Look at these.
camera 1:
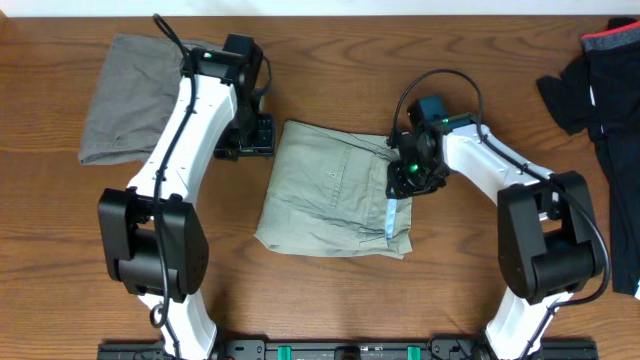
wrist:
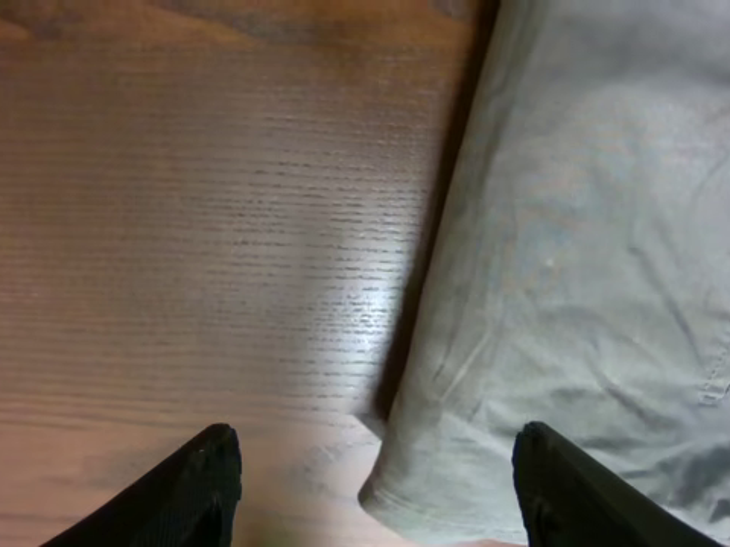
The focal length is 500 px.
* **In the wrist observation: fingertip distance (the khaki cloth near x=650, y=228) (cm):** 16.7
